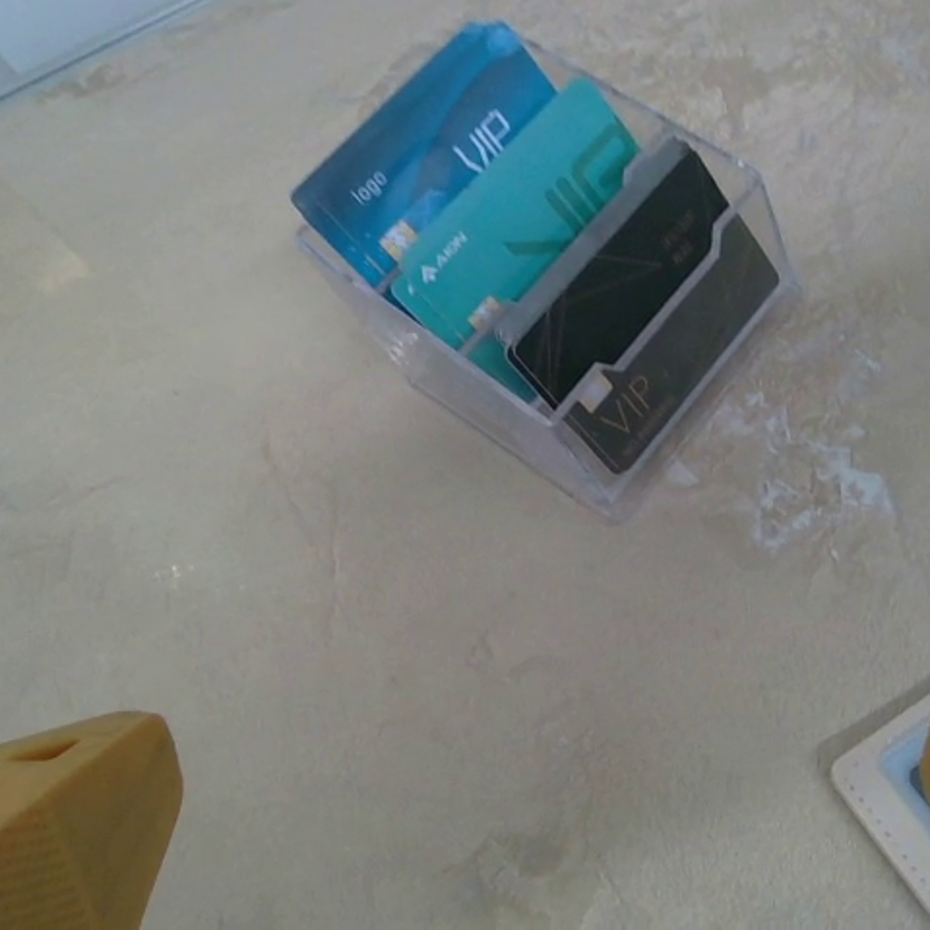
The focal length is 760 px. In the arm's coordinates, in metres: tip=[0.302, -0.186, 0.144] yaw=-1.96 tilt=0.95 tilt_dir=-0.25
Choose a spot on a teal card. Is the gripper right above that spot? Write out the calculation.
Teal card: pixel (516, 221)
Going straight down, the gripper lands at: (631, 800)
Gap right in the picture: about -0.021 m
Gap up in the picture: about 0.158 m
Picture right, in the arm's axes = (cos(yaw), sin(yaw)) = (cos(-1.96), sin(-1.96)) = (-0.379, -0.925)
Picture up, in the arm's axes = (-sin(yaw), cos(yaw)) = (0.925, -0.379)
Move = gap right * picture right + gap up * picture up = -0.021 * (-0.379, -0.925) + 0.158 * (0.925, -0.379) = (0.154, -0.040) m
Goal = tip + move = (0.302, -0.186) + (0.154, -0.040) = (0.456, -0.226) m
Length of the move = sqrt(0.154^2 + (-0.040)^2) = 0.159 m
Lined up (within 0.02 m)? 0.159 >= 0.02, so no
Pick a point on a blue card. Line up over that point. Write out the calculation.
Blue card: pixel (419, 146)
Going straight down, the gripper lands at: (631, 800)
Gap right in the picture: about -0.049 m
Gap up in the picture: about 0.181 m
Picture right, in the arm's axes = (cos(yaw), sin(yaw)) = (cos(-1.96), sin(-1.96)) = (-0.379, -0.925)
Picture up, in the arm's axes = (-sin(yaw), cos(yaw)) = (0.925, -0.379)
Move = gap right * picture right + gap up * picture up = -0.049 * (-0.379, -0.925) + 0.181 * (0.925, -0.379) = (0.186, -0.023) m
Goal = tip + move = (0.302, -0.186) + (0.186, -0.023) = (0.488, -0.209) m
Length of the move = sqrt(0.186^2 + (-0.023)^2) = 0.187 m
Lined up to begin with (within 0.02 m)? 0.187 >= 0.02, so no
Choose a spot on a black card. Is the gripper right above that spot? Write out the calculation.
Black card: pixel (642, 291)
Going straight down, the gripper lands at: (631, 800)
Gap right in the picture: about 0.015 m
Gap up in the picture: about 0.136 m
Picture right, in the arm's axes = (cos(yaw), sin(yaw)) = (cos(-1.96), sin(-1.96)) = (-0.379, -0.925)
Picture up, in the arm's axes = (-sin(yaw), cos(yaw)) = (0.925, -0.379)
Move = gap right * picture right + gap up * picture up = 0.015 * (-0.379, -0.925) + 0.136 * (0.925, -0.379) = (0.120, -0.065) m
Goal = tip + move = (0.302, -0.186) + (0.120, -0.065) = (0.422, -0.251) m
Length of the move = sqrt(0.120^2 + (-0.065)^2) = 0.136 m
Lined up (within 0.02 m)? 0.136 >= 0.02, so no
